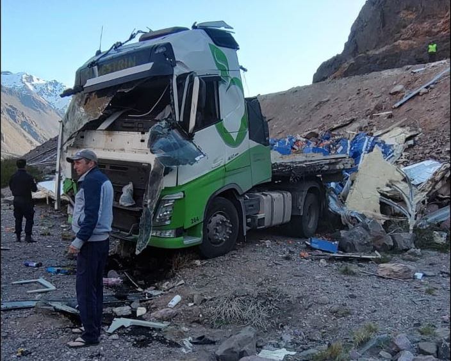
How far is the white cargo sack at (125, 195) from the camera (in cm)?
565.2
